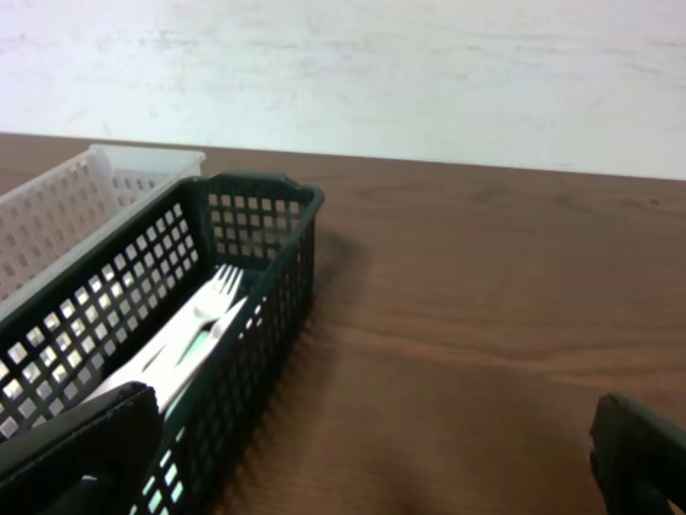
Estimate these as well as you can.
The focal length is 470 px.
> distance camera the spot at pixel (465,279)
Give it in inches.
16 in
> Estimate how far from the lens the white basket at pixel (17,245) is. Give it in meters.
0.38 m
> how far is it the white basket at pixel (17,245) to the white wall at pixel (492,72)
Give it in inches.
20 in
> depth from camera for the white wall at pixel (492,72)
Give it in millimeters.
522 mm
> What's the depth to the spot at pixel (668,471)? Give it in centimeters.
7 cm
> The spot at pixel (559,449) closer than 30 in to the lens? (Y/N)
Y
